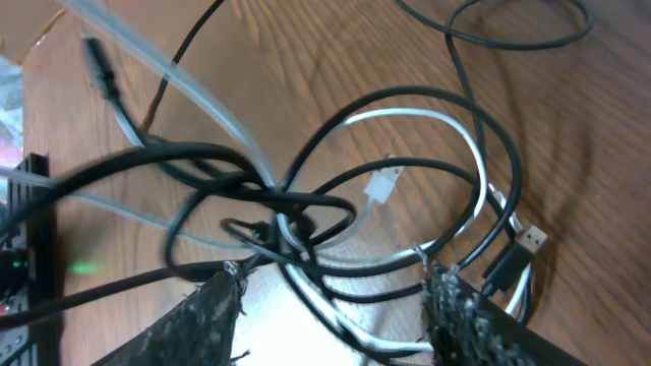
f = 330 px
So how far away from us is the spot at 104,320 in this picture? about 35 cm
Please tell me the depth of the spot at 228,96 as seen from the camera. about 37 cm
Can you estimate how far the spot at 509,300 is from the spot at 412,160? about 11 cm
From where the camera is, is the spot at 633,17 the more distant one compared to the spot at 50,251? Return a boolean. false
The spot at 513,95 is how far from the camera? about 23 cm
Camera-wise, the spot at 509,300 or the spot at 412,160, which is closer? the spot at 509,300
